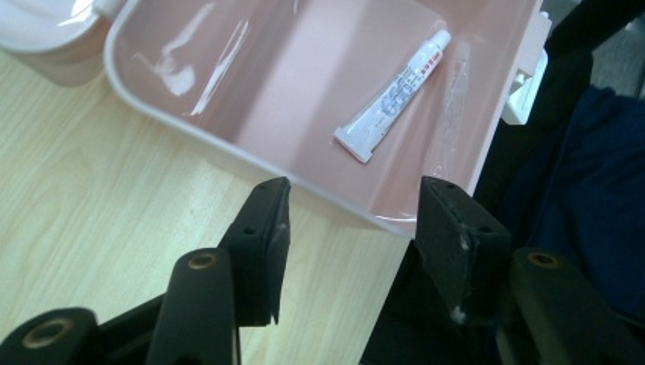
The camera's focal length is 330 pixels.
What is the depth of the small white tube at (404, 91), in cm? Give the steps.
Physical size ≈ 11.2 cm
Edge pixels: (347, 150), (441, 54)
Apparent size = √((441 - 347)² + (150 - 54)²) = 134 px
Depth = focal length · physical size / apparent size = 330 · 11.2 / 134 = 27.6 cm
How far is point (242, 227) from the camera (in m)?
0.078
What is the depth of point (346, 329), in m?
0.251
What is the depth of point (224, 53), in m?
0.255
